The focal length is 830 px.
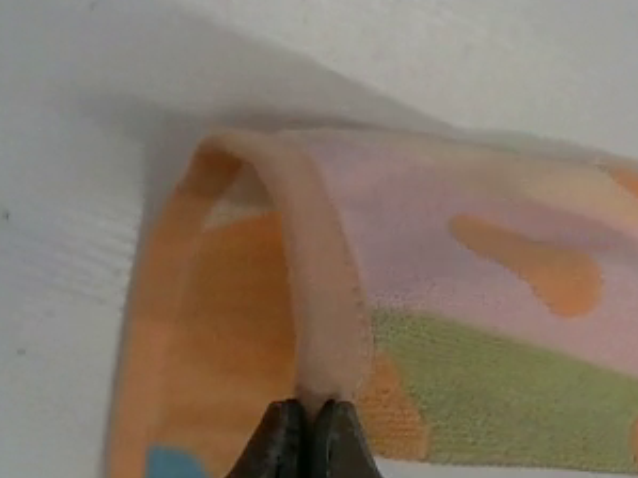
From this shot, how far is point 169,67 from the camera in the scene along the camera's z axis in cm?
22.6

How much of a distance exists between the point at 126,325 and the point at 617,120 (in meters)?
0.169

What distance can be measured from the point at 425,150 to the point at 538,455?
0.108 meters

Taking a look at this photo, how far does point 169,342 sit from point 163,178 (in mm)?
49

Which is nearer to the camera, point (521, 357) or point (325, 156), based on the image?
point (325, 156)

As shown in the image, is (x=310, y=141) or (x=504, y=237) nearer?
(x=310, y=141)

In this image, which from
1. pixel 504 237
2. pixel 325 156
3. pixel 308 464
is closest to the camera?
pixel 308 464

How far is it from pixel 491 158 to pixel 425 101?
0.028 meters

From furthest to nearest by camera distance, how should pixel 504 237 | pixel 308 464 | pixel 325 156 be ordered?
pixel 504 237 → pixel 325 156 → pixel 308 464

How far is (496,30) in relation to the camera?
0.249 m

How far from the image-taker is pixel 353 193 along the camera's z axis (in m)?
0.239

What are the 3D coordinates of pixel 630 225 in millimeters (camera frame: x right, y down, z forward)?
(104, -5, 273)

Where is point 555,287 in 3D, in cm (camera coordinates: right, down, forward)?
(7.7, 1.6, 26.7)

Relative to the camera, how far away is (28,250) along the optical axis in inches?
9.10

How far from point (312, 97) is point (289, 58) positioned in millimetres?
13

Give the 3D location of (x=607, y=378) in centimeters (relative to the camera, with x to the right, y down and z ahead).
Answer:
(9.9, 4.8, 27.8)

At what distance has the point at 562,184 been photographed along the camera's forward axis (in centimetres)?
26.4

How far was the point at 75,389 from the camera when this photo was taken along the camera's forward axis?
0.810 feet

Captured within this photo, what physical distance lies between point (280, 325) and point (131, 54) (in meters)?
0.086

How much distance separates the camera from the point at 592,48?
0.259 metres

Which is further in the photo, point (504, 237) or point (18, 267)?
point (504, 237)

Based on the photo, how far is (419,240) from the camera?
9.71 inches

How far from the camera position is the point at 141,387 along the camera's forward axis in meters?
0.251
